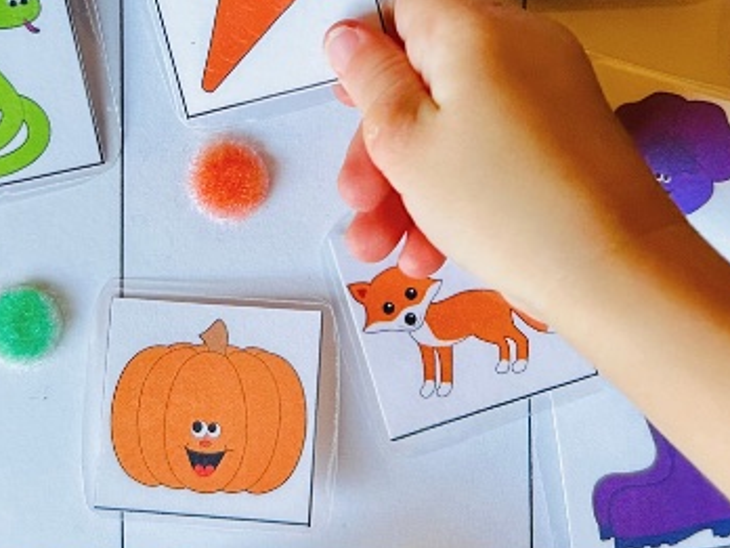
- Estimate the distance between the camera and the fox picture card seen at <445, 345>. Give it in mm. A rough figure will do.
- Estimated at 357 millimeters.
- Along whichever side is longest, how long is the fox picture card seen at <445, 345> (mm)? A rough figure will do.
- That's around 52 millimeters.
